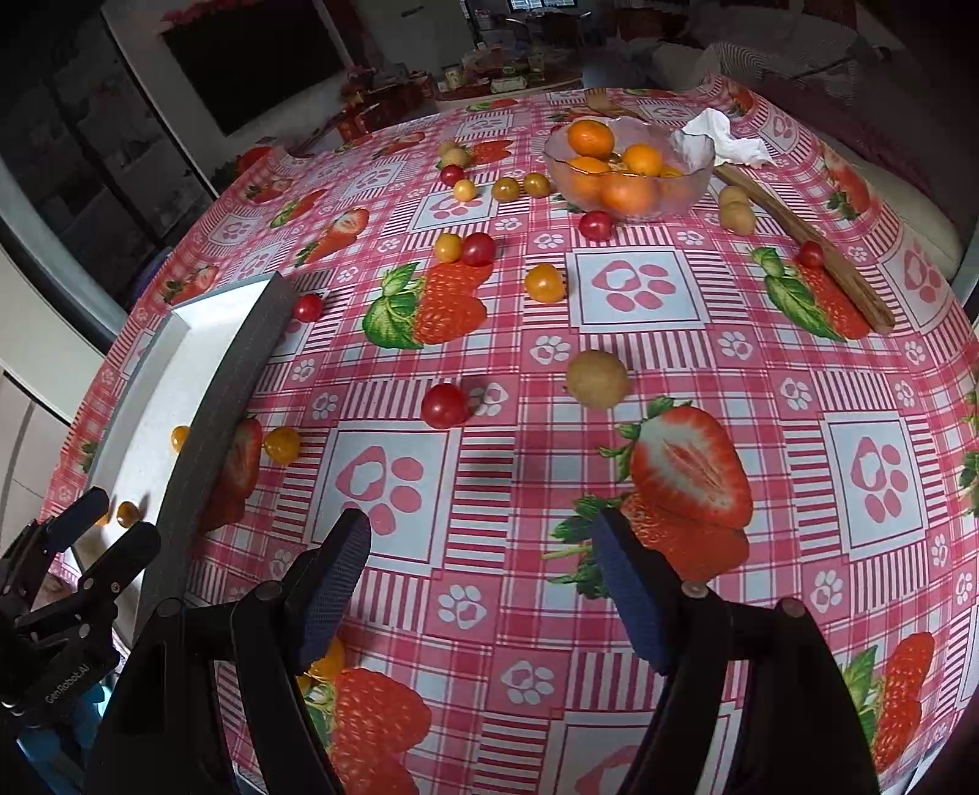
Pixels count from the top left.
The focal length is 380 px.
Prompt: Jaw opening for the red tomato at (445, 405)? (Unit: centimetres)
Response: 2.1 cm

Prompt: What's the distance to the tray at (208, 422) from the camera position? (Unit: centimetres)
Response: 19.2 cm

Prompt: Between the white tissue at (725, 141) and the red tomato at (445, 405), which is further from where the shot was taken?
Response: the white tissue

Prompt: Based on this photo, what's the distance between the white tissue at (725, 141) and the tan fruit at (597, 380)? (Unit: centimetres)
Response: 28.8 cm

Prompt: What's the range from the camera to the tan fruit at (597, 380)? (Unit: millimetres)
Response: 144 mm

